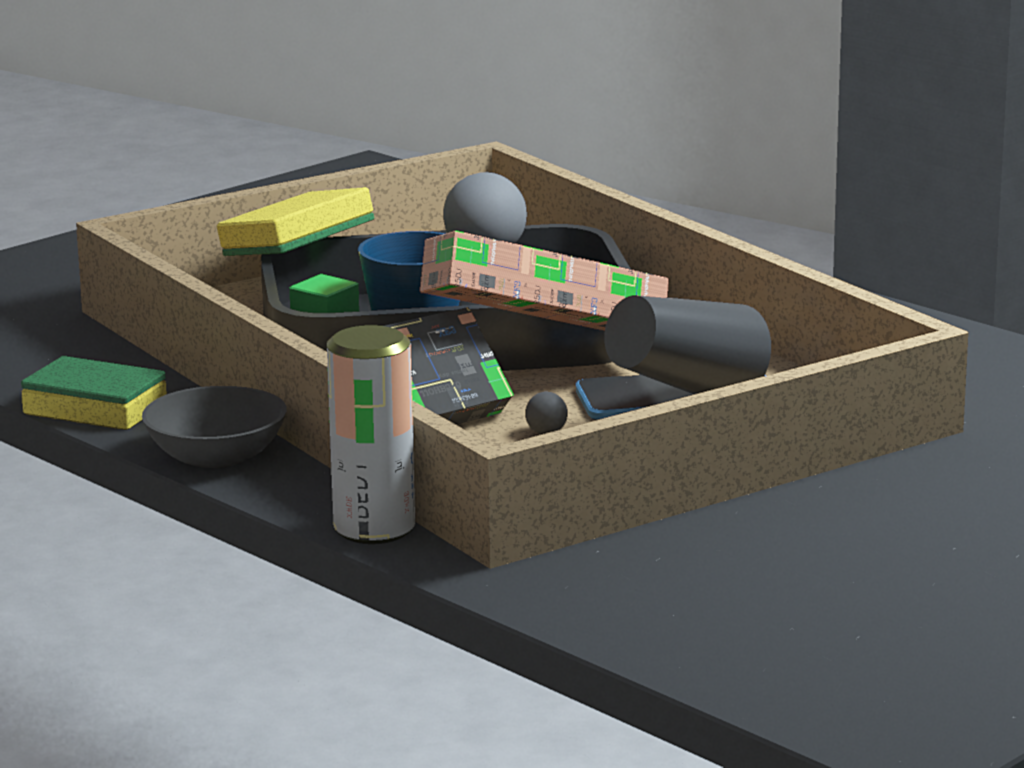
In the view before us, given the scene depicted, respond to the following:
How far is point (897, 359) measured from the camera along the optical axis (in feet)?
6.12

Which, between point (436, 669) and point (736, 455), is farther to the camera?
point (436, 669)

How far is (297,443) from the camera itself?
190.9 cm

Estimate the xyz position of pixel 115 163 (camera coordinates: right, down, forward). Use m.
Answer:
(-0.756, -0.421, 5.183)

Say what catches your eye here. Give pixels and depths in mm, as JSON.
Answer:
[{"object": "bowl", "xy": [214, 424], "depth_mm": 1925}]

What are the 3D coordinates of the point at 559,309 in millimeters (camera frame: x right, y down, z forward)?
(34, -54, 1966)

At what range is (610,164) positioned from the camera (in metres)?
4.96

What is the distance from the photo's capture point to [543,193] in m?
2.29

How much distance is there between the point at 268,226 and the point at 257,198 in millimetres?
120

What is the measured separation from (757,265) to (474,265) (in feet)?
0.83

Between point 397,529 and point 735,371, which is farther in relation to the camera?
point 735,371

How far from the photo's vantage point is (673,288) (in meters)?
2.16

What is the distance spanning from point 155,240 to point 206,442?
1.273 feet

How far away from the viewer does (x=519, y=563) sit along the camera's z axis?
1.72 meters

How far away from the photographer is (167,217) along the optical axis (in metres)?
2.19

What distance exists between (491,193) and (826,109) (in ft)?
8.53

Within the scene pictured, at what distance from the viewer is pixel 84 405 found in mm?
1950

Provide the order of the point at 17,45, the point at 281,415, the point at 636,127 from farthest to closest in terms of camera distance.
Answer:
the point at 17,45 → the point at 636,127 → the point at 281,415
